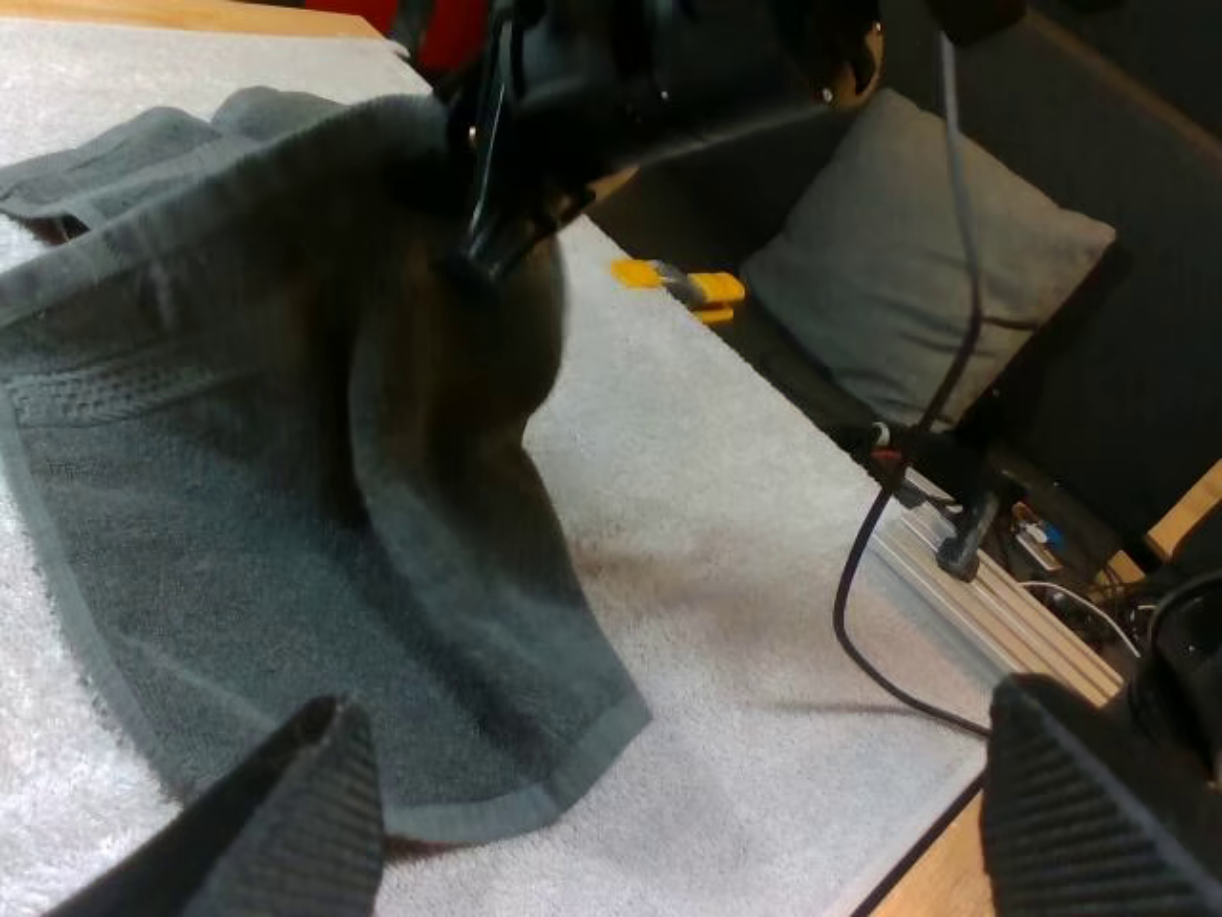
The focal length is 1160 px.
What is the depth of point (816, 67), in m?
0.303
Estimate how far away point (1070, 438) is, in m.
1.268
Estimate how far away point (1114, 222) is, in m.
1.203
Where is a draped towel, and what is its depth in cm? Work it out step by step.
Location: (270, 537)
Edges: (30, 528), (522, 436)
Apparent size = √((522 − 30)² + (528 − 436)²) = 501 px
Real size ≈ 18.5 cm
Depth = focal length × real size / apparent size = 1160 × 18.5 / 501 = 42.8 cm
